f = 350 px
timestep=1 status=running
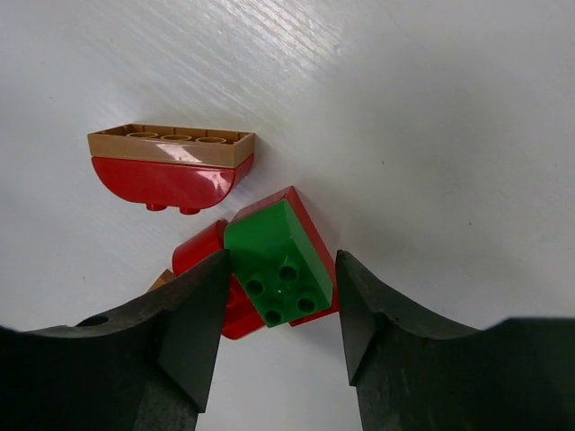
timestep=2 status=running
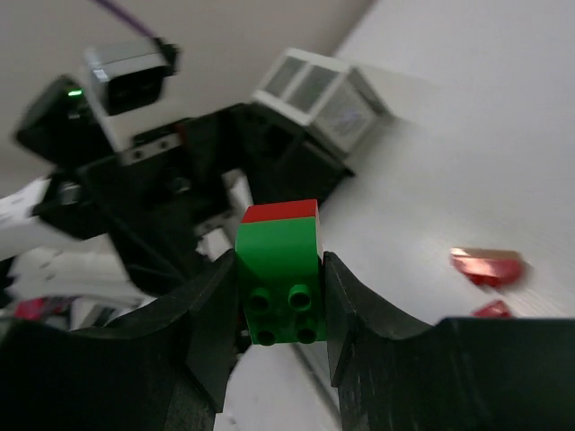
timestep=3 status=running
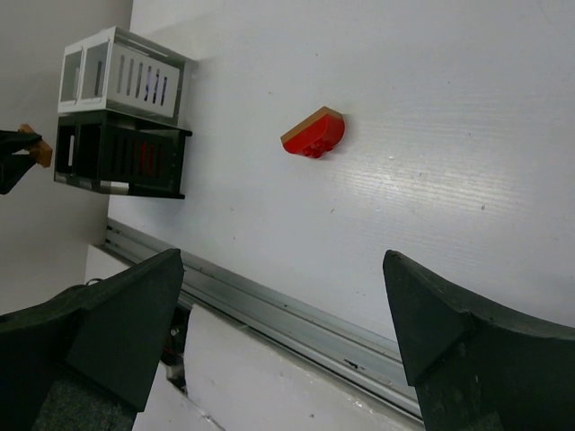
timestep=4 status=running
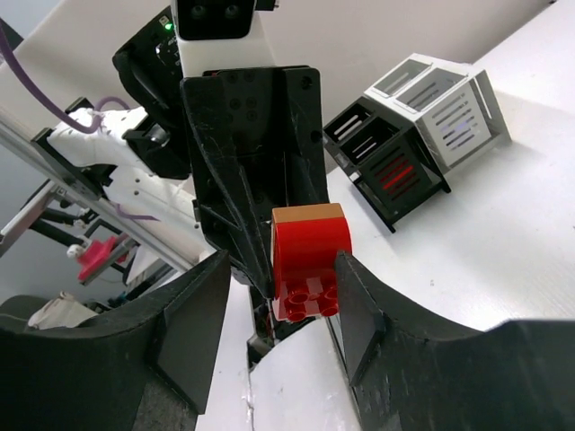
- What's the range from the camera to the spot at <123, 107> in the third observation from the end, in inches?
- 9.2 in
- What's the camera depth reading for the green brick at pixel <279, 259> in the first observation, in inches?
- 5.6 in
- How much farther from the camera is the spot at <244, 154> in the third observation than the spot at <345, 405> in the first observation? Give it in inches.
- 9.8 in
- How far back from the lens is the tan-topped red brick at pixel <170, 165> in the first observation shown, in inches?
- 5.6 in
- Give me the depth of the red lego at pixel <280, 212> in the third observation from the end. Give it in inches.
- 5.9 in
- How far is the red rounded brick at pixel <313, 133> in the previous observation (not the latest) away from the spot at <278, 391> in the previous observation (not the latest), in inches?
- 11.6 in
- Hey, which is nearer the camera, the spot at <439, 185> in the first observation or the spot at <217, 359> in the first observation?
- The spot at <439, 185> in the first observation
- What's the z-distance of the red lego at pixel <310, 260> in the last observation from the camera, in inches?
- 5.8 in
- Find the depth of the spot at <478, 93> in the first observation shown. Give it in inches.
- 5.7 in
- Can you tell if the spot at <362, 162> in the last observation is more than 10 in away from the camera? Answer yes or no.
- Yes
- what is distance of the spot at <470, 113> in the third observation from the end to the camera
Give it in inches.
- 18.7 in
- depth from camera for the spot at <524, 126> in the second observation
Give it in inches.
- 16.5 in
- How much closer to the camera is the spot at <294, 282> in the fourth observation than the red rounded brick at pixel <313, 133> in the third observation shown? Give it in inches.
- 8.1 in
